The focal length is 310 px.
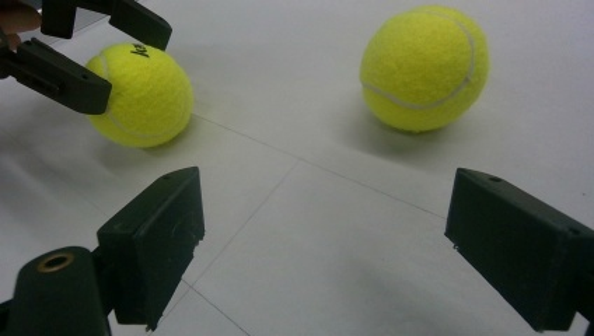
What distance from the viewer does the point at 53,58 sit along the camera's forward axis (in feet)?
0.50

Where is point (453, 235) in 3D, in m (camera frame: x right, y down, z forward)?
(0.050, 0.022, 0.096)

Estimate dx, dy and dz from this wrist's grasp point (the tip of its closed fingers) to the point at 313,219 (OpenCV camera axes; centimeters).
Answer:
(0.0, 2.0, 4.7)

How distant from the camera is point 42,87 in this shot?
0.512 ft

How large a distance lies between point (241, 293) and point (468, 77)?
0.15 metres

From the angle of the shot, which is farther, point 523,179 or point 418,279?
point 523,179

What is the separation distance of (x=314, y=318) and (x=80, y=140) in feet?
0.73

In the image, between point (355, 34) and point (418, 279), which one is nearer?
point (418, 279)

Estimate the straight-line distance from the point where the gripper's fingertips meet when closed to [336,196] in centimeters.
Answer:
5.6

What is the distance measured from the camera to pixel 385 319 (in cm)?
12.4

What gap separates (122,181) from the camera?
199 mm

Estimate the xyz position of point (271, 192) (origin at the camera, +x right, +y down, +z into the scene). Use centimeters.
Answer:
(-1.5, 1.4, 17.5)

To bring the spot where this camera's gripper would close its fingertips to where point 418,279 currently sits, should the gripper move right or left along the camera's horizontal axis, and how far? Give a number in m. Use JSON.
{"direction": "right", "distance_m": 0.044}

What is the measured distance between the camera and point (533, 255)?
0.07 meters

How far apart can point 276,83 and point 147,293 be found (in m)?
0.21

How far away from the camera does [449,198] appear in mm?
156

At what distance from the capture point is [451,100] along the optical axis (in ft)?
0.50

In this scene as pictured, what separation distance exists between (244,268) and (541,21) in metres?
0.30

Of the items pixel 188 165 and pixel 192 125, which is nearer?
pixel 188 165

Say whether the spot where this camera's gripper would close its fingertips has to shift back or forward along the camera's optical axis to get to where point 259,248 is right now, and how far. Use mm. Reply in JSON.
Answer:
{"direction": "forward", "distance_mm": 41}

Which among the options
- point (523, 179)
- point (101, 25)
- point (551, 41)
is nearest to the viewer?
point (523, 179)

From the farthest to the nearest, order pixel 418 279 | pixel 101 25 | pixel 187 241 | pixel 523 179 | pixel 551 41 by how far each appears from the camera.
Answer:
1. pixel 101 25
2. pixel 551 41
3. pixel 523 179
4. pixel 418 279
5. pixel 187 241

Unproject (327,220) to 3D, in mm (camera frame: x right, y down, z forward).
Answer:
(16, 27, 158)

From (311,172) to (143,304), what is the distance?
128mm

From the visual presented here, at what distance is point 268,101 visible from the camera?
23.2 cm

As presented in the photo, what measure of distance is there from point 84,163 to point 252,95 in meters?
0.13

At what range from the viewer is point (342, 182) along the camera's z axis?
0.17 metres
